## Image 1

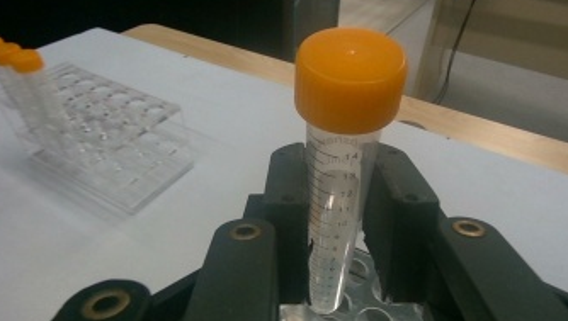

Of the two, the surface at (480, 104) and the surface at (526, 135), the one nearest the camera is the surface at (526, 135).
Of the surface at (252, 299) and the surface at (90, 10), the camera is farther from the surface at (90, 10).
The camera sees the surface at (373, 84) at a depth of 0.064m.
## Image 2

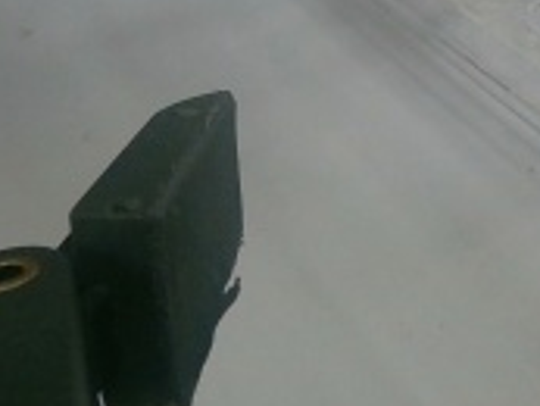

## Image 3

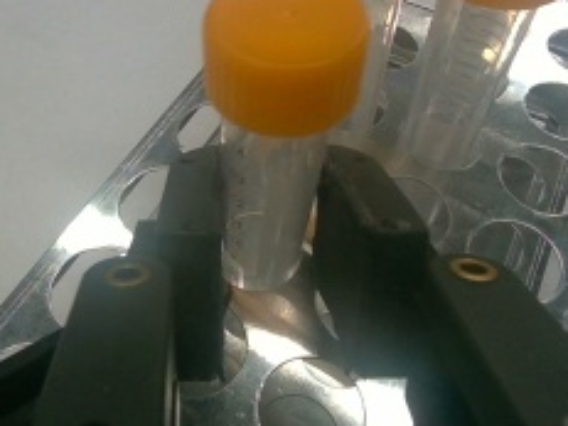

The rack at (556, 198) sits 0.123m from the camera.
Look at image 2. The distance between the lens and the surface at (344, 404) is 0.192m.
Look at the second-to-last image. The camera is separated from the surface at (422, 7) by 0.265m.
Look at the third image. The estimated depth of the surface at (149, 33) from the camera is 0.248m.
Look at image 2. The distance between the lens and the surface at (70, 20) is 0.301m.
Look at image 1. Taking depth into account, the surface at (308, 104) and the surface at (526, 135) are 0.502m apart.
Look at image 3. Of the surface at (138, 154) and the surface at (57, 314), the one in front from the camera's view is the surface at (57, 314).
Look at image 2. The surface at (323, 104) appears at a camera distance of 0.250m.
